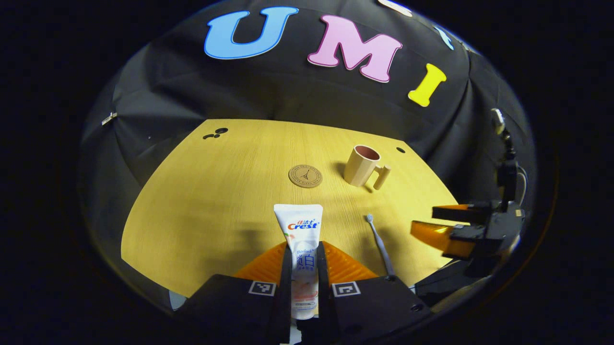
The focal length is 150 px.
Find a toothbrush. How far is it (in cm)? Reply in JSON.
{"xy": [370, 217], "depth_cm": 34.2}
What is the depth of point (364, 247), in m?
0.28
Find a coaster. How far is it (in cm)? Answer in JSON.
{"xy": [305, 175], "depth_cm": 42.3}
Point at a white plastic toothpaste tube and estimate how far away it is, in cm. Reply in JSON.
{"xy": [299, 217], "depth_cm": 11.4}
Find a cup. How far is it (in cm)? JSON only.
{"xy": [361, 166], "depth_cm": 37.8}
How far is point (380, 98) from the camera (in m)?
0.54
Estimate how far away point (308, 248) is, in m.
0.12
